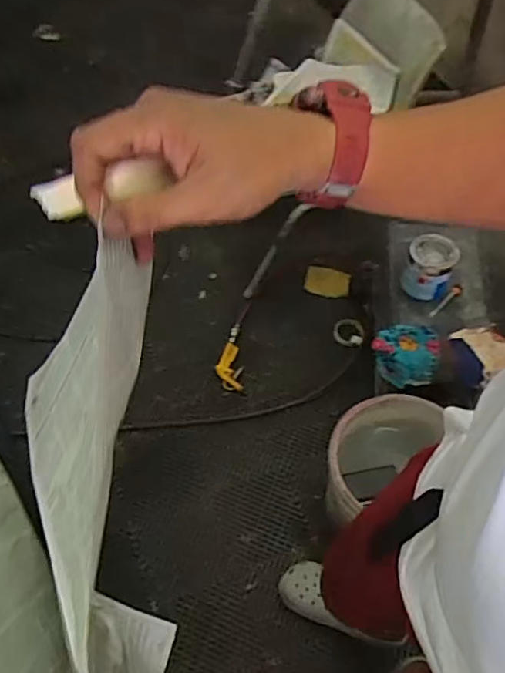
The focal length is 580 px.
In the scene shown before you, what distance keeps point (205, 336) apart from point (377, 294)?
0.541 metres

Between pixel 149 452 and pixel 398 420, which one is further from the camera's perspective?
pixel 149 452

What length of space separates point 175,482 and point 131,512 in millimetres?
132

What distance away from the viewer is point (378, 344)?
1312 mm

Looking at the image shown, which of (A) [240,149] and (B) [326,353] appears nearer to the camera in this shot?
(A) [240,149]

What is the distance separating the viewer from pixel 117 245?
359 millimetres

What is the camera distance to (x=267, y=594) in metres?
1.330

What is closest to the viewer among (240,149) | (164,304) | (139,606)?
(240,149)

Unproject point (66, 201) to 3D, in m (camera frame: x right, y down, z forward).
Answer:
(-0.112, -0.081, 0.350)

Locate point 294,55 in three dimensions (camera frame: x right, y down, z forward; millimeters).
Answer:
(160, -1072, 2268)

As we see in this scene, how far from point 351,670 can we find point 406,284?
0.873m

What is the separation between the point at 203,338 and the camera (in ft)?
5.563

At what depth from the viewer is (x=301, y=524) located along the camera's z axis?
4.669 ft

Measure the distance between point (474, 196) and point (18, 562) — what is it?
567mm

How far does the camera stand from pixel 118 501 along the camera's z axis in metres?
1.382

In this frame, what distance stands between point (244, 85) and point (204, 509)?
1.208 m

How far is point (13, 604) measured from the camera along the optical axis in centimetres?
57.2

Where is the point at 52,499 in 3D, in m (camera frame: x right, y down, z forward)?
(-0.189, 0.155, 0.538)

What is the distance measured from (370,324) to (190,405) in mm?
595

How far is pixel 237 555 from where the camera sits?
1.369 m

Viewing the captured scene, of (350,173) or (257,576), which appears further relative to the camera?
(257,576)

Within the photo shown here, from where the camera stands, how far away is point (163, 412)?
1.542m

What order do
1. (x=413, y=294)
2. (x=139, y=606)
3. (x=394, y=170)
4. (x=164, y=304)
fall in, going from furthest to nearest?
(x=164, y=304)
(x=413, y=294)
(x=139, y=606)
(x=394, y=170)
